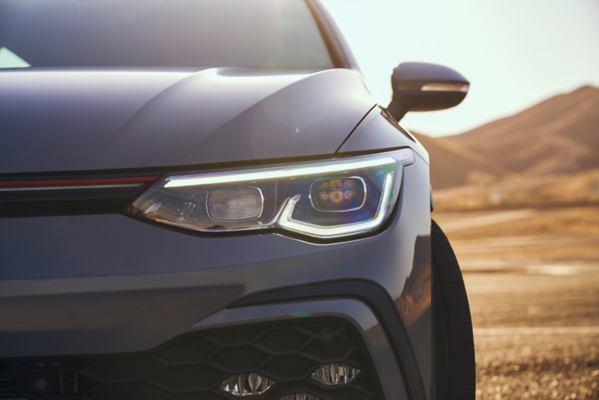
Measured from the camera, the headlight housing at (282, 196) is 1.67 meters away.
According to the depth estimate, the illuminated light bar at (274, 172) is 1.67 meters from the camera.
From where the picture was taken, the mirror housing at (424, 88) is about 2.32 meters away.
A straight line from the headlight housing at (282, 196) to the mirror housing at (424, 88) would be 0.82 meters long.
